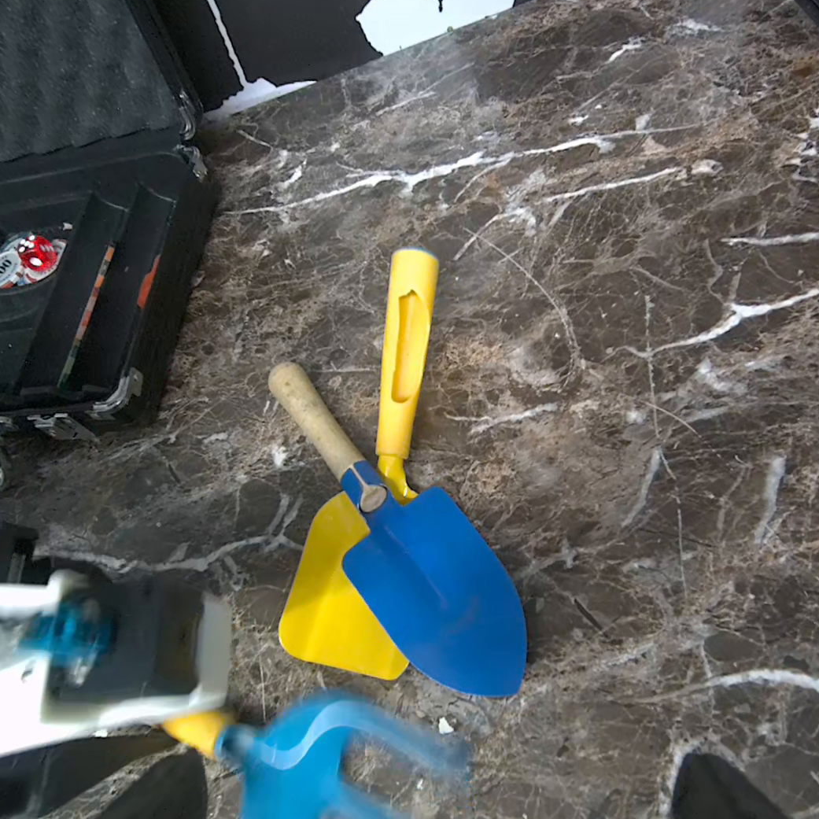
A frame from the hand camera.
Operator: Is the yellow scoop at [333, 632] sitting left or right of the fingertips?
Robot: From what I can see, left.
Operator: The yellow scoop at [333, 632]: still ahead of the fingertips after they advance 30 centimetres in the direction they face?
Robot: Nope
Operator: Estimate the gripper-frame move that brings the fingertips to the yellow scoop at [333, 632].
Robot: The gripper should go 5.0 centimetres to the left, 9.1 centimetres down and 13.5 centimetres forward.
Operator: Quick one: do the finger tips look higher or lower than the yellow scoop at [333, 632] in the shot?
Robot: In the shot, the finger tips appear lower than the yellow scoop at [333, 632].
